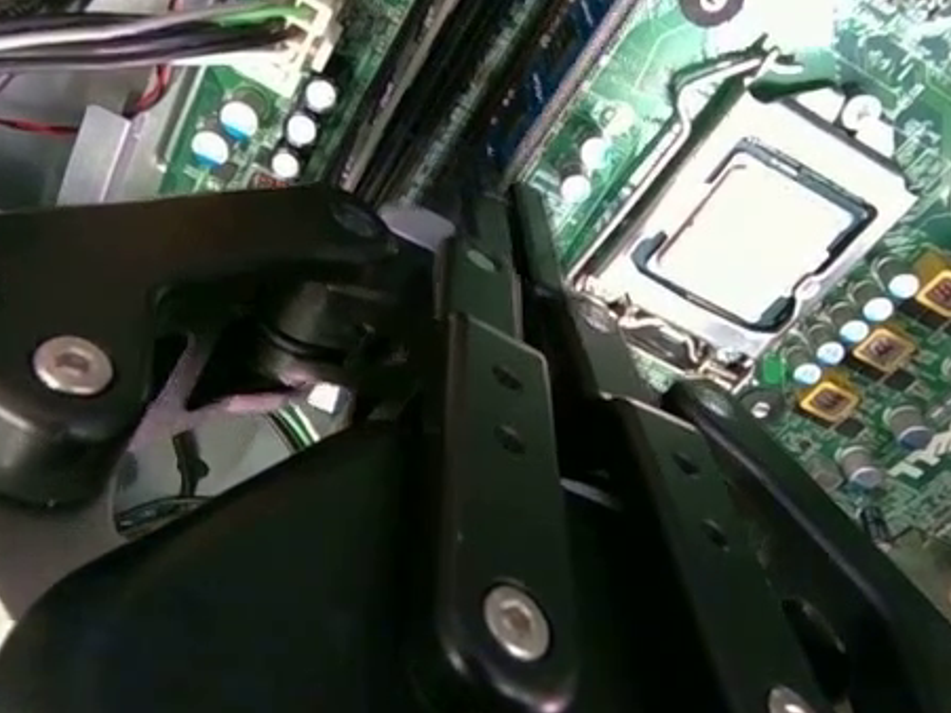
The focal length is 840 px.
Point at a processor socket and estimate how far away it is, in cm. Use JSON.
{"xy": [768, 203], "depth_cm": 17.4}
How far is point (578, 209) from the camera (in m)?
0.184
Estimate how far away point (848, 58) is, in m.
0.161
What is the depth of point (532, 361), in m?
0.100
